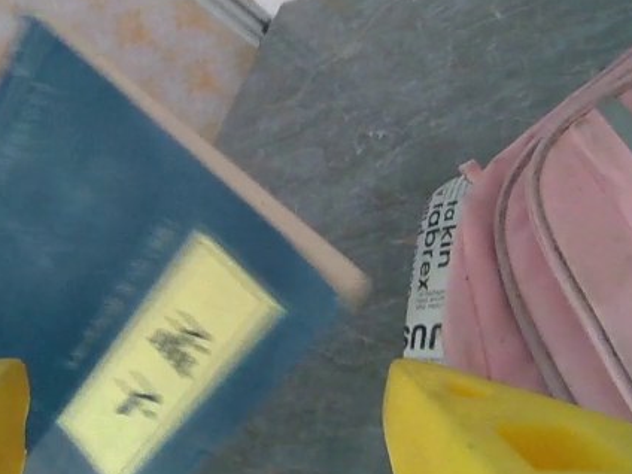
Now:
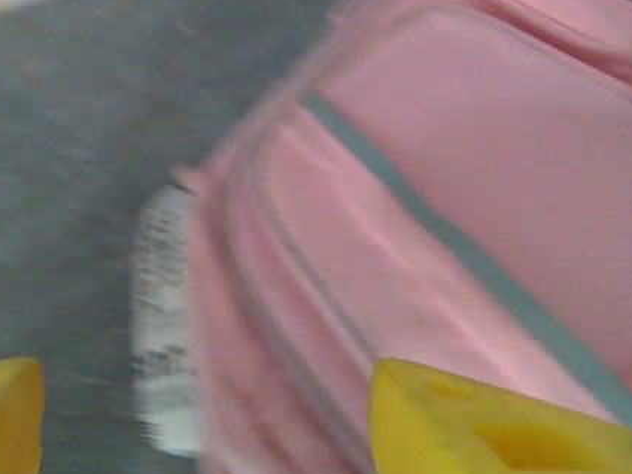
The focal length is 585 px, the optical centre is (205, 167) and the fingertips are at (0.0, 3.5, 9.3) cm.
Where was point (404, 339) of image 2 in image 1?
out of view
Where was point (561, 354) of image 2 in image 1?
out of view
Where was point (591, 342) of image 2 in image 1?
out of view
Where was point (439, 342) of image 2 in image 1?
out of view
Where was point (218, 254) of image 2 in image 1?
[483, 246]
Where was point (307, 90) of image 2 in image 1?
[610, 93]
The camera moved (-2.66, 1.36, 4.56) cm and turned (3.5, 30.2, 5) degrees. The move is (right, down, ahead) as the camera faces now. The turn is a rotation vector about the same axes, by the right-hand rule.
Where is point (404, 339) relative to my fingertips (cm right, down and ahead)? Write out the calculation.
Match in image 1: out of view, so can't triangulate
Depth by eye ≈ 21.3 cm
Right of the camera = (x − centre x) × depth / focal length = (404 − 205) × 21.3 / 585 = 7.2 cm
Down from the camera = (y − centre y) × depth / focal length = (339 − 167) × 21.3 / 585 = 6.3 cm
From the fingertips = (right, down, depth) − fingertips = (7.2, 6.3, 21.3) − (0.0, 3.5, 9.3) = (7.2, 2.8, 12.0) cm
Would closing now pinch that exact spot? no
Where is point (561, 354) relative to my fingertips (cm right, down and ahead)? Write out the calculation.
Match in image 1: out of view, so can't triangulate
Depth by eye ≈ 18.3 cm
Right of the camera ≈ 11.3 cm
Down from the camera ≈ 5.9 cm
From the fingertips = (right, down, depth) − fingertips = (11.3, 5.9, 18.3) − (0.0, 3.5, 9.3) = (11.3, 2.4, 9.0) cm
Would closing now pinch that exact spot? no
